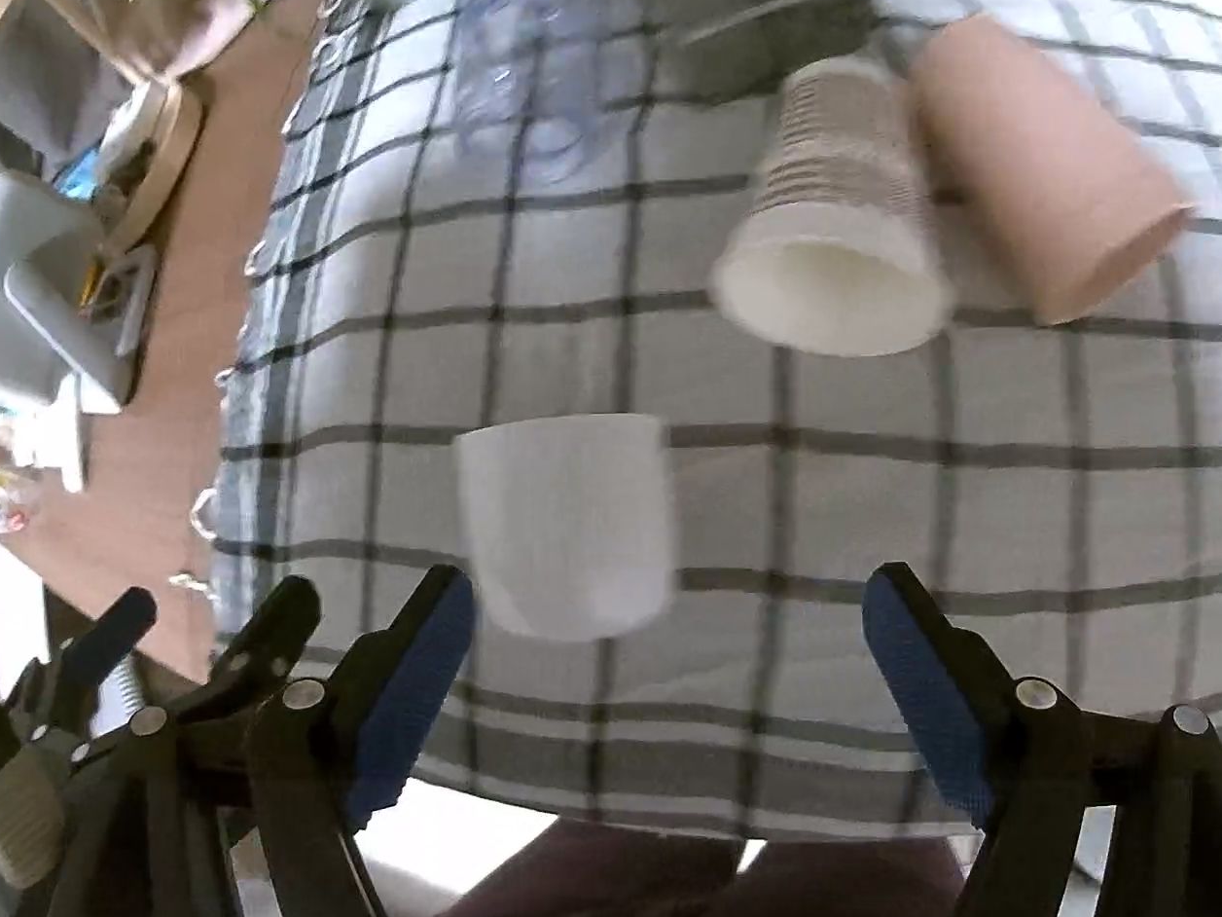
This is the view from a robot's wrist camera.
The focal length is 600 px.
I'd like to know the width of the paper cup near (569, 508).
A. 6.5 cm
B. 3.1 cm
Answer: A
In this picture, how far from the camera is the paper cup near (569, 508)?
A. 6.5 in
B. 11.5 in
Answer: A
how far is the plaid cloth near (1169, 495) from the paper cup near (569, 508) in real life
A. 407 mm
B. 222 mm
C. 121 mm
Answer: B
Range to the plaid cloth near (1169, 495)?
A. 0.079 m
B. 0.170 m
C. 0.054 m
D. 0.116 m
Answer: B
